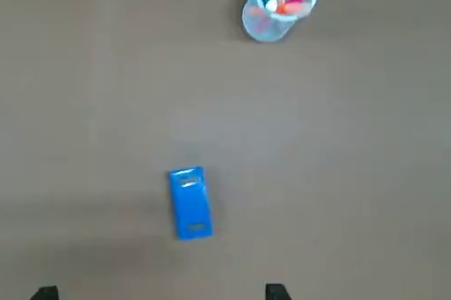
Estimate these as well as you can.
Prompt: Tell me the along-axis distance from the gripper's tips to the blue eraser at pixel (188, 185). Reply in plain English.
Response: The gripper's remaining advance to be level with the blue eraser at pixel (188, 185) is 38.4 centimetres.

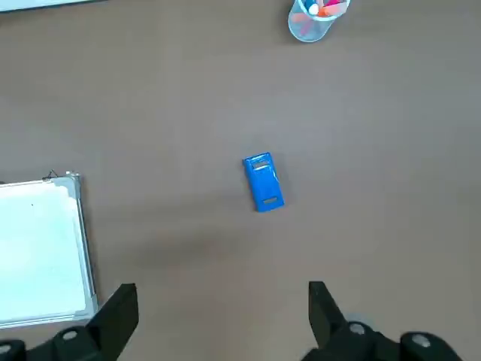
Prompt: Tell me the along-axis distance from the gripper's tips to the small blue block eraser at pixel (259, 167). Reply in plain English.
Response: The gripper's remaining advance to be level with the small blue block eraser at pixel (259, 167) is 40.8 centimetres.

